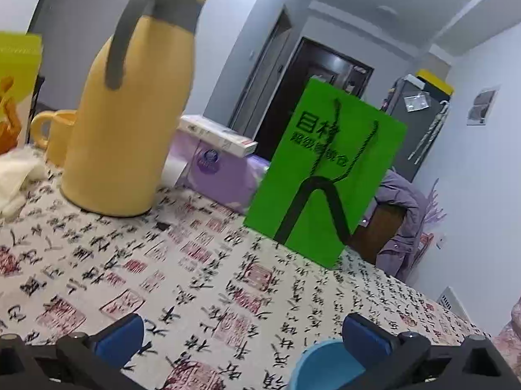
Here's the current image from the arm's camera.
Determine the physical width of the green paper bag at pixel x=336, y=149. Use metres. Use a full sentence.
The green paper bag at pixel x=336, y=149 has a width of 0.174 m.
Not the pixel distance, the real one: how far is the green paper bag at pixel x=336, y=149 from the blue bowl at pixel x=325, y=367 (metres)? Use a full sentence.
The vector from the green paper bag at pixel x=336, y=149 to the blue bowl at pixel x=325, y=367 has a length of 0.350 m.
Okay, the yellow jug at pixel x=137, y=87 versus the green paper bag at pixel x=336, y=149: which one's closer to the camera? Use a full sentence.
Of the yellow jug at pixel x=137, y=87 and the green paper bag at pixel x=336, y=149, the camera is closer to the yellow jug.
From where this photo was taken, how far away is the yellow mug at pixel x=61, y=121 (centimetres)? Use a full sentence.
Measured from the camera, the yellow mug at pixel x=61, y=121 is 41.6 cm away.
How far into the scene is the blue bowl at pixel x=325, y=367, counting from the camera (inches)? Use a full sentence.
Looking through the camera, the blue bowl at pixel x=325, y=367 is about 9.0 in away.
